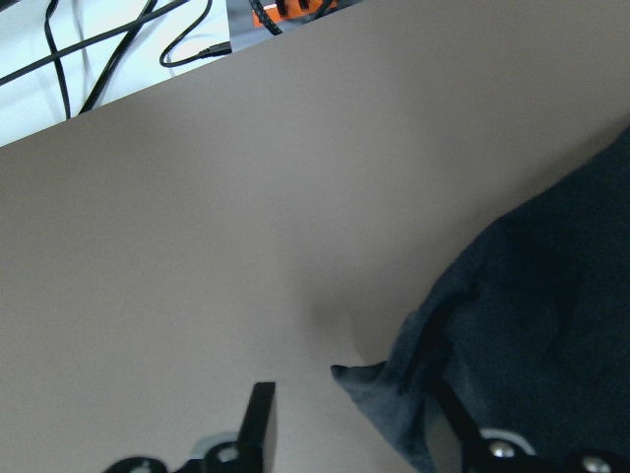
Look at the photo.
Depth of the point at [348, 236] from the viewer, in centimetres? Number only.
23.0
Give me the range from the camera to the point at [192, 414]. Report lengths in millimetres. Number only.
218
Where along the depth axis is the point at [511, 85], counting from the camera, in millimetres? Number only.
239
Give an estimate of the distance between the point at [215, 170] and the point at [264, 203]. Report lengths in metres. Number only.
0.037
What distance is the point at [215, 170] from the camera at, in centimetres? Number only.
25.9
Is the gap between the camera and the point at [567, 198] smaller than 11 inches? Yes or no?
yes
